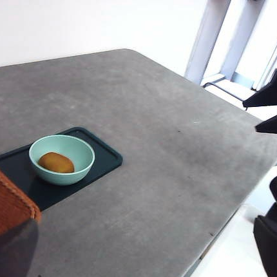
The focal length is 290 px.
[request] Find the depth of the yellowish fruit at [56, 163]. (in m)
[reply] roughly 0.549 meters
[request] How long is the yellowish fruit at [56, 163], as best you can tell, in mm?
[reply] roughly 65 millimeters
